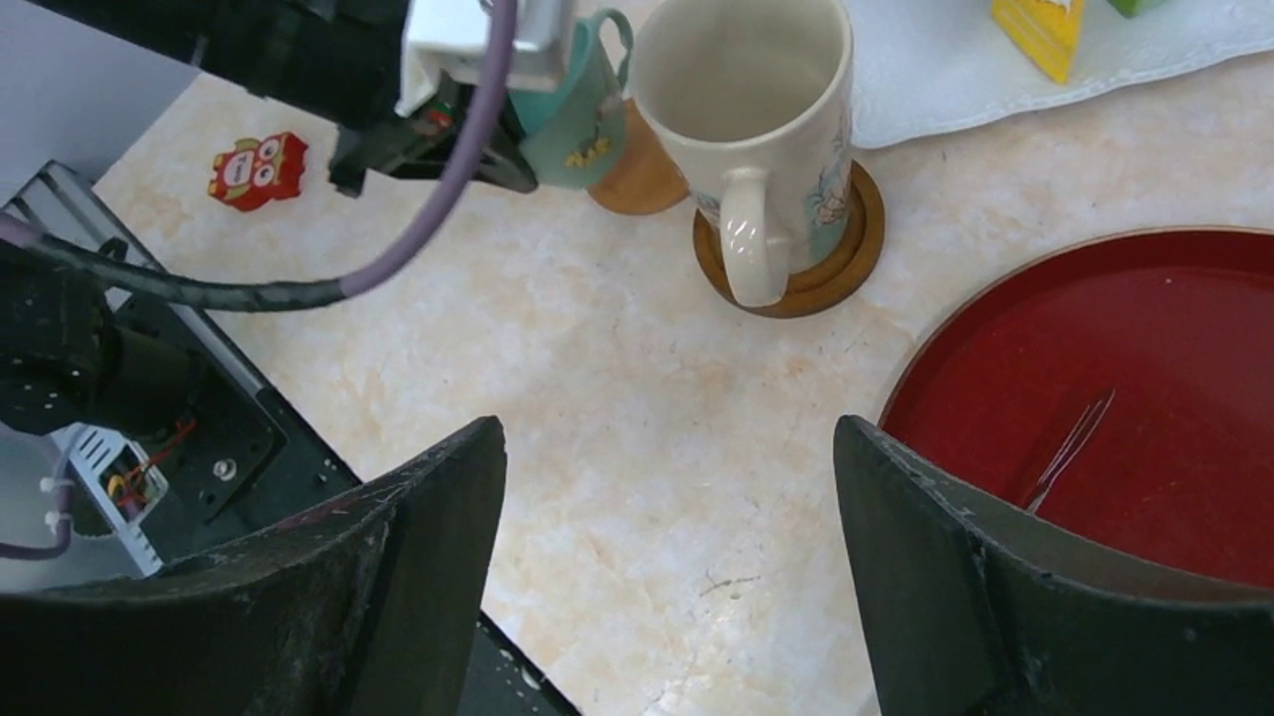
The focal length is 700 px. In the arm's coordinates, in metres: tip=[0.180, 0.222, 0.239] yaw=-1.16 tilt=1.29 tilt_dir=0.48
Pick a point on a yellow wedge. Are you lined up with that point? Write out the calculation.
Yellow wedge: pixel (1038, 12)
Where the gripper would land if lowered straight down: (788, 551)
Gap right in the picture ≈ 0.159 m
Gap up in the picture ≈ 0.275 m
Picture right, in the arm's axes = (cos(yaw), sin(yaw)) = (cos(-1.16), sin(-1.16)) = (0.399, -0.917)
Picture up, in the arm's axes = (-sin(yaw), cos(yaw)) = (0.917, 0.399)
Move = gap right × picture right + gap up × picture up = 0.159 × (0.399, -0.917) + 0.275 × (0.917, 0.399) = (0.316, -0.036) m
Goal = tip + move = (0.180, 0.222) + (0.316, -0.036) = (0.496, 0.186) m
Distance to move = √(0.316² + (-0.036)²) = 0.318 m
Lined up (within 0.02 m)? 0.318 ≥ 0.02, so no
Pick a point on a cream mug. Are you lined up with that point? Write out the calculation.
Cream mug: pixel (754, 93)
Where the gripper would land if lowered straight down: (788, 551)
Gap right in the picture ≈ 0.006 m (measured in the arm's xy plane; from this camera angle, the point appears left of the landing spot)
Gap up in the picture ≈ 0.204 m
Picture right, in the arm's axes = (cos(yaw), sin(yaw)) = (cos(-1.16), sin(-1.16)) = (0.399, -0.917)
Picture up, in the arm's axes = (-sin(yaw), cos(yaw)) = (0.917, 0.399)
Move = gap right × picture right + gap up × picture up = 0.006 × (0.399, -0.917) + 0.204 × (0.917, 0.399) = (0.189, 0.076) m
Goal = tip + move = (0.180, 0.222) + (0.189, 0.076) = (0.369, 0.298) m
Distance to move = √(0.189² + 0.076²) = 0.204 m
Lined up (within 0.02 m)? 0.204 ≥ 0.02, so no
